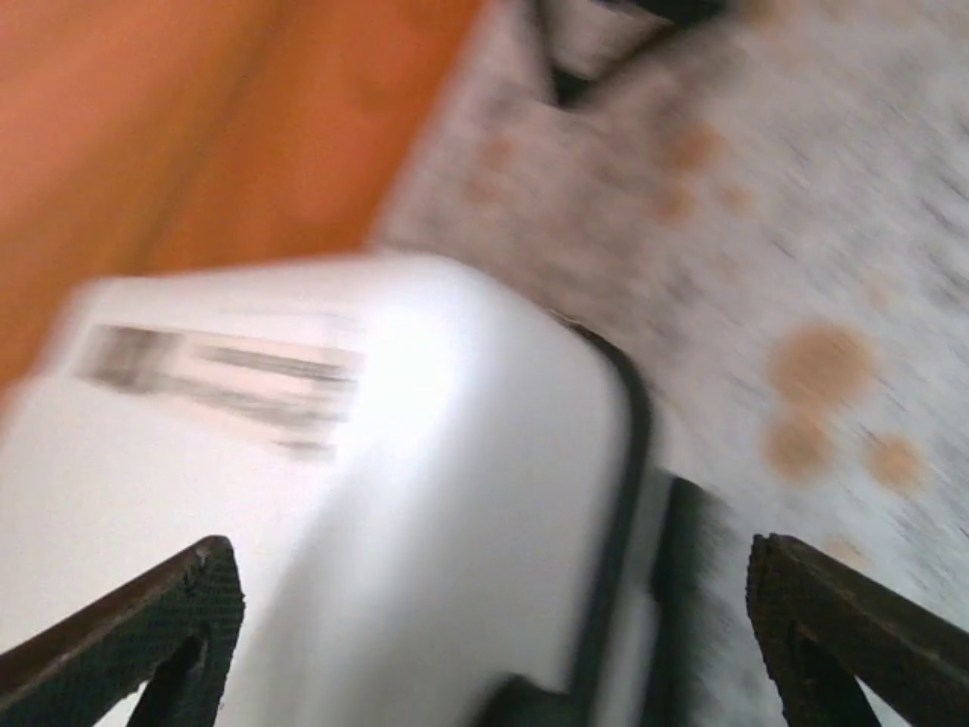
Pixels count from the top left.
Quick check: fingertips to the blurred white shell at (379, 500), along the approach axis, how far? Measure in centimeters.
The blurred white shell at (379, 500): 4.3cm.
You're trying to reach the blurred white shell at (379, 500). Move left or right?
My answer: left.
